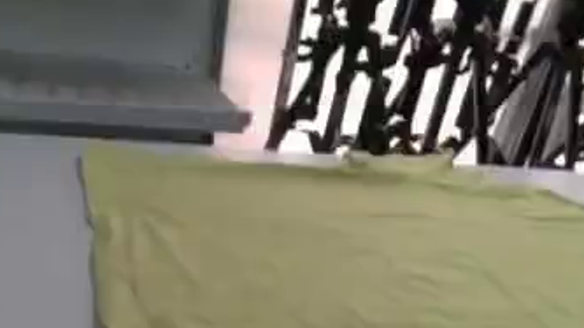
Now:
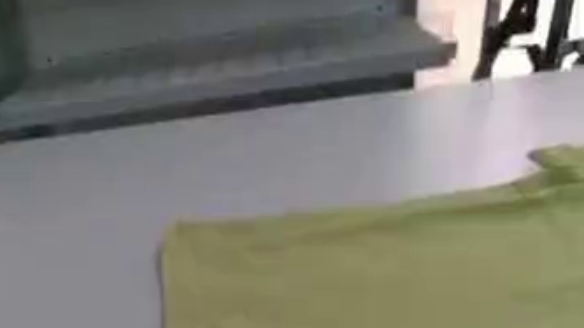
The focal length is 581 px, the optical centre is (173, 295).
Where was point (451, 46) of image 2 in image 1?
[247, 116]
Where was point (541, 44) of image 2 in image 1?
[320, 132]
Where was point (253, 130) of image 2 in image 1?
[29, 158]
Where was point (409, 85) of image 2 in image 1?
[209, 143]
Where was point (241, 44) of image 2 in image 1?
[45, 69]
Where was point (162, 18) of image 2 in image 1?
out of view
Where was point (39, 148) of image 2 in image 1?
out of view
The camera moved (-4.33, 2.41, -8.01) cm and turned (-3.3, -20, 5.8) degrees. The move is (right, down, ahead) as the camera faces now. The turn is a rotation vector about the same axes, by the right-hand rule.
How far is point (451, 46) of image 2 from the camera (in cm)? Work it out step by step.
Match in image 1: (247, 116)
Lens distortion: small
Without the rotation = (247, 116) rotated by (3.3, 20, -5.8) degrees = (452, 37)
Shift in y = 37 - 46 = -9 px, too small to triangulate
Estimated depth ≈ 102.1 cm
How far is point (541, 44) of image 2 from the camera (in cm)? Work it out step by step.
Match in image 1: (320, 132)
Lens distortion: small
Without the rotation = (320, 132) rotated by (3.3, 20, -5.8) degrees = (549, 36)
Shift in x = 549 - 541 = 8 px, too small to triangulate
Estimated depth ≈ 124.4 cm
